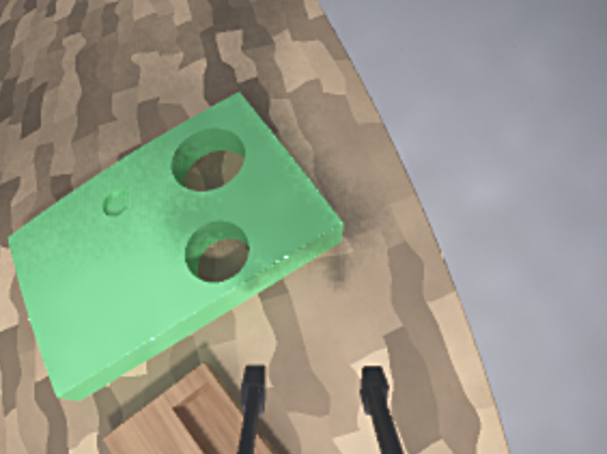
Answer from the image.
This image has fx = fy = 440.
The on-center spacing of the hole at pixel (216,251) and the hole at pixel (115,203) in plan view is 0.08 m.
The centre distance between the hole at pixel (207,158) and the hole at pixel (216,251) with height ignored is 0.07 m.
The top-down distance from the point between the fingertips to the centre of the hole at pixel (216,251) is 0.10 m.
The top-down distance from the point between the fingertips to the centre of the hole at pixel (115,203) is 0.18 m.
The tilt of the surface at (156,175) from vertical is 90 degrees.
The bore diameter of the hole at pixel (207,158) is 0.05 m.
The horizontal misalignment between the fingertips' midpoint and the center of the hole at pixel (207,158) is 0.17 m.
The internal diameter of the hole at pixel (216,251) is 0.04 m.
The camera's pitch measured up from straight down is 26 degrees.
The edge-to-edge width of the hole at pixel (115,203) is 0.02 m.
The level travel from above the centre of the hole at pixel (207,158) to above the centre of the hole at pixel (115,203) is 0.07 m.
